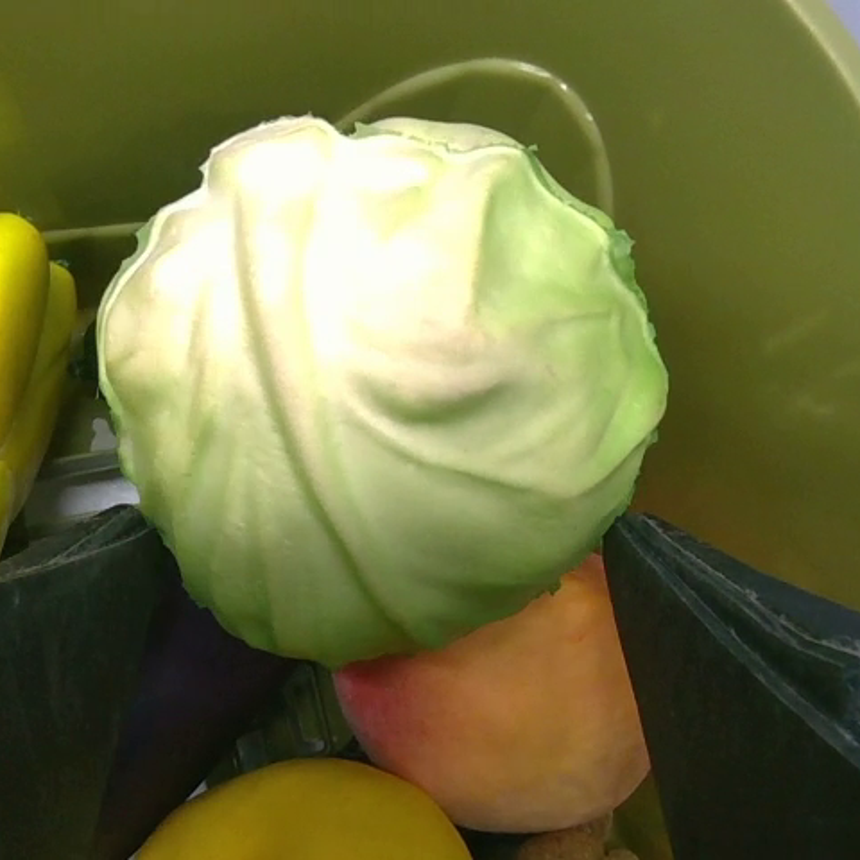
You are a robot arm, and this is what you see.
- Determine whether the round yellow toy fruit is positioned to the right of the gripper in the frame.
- no
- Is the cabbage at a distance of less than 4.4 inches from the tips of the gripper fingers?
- yes
